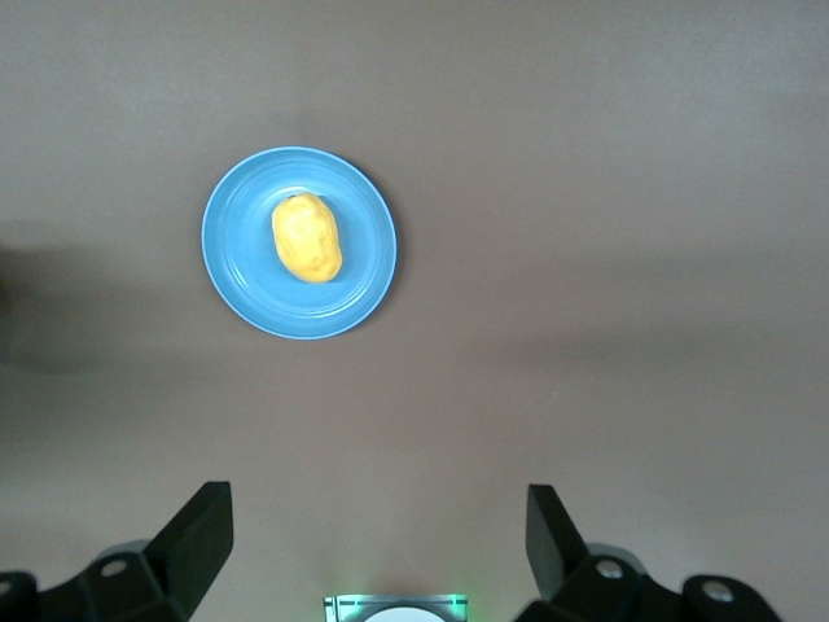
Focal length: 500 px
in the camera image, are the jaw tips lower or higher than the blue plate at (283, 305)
lower
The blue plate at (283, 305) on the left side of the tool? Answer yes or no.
yes
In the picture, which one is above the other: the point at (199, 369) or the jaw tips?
the point at (199, 369)
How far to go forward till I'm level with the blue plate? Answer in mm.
387mm
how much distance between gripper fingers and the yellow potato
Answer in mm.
355mm
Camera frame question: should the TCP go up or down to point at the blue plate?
up
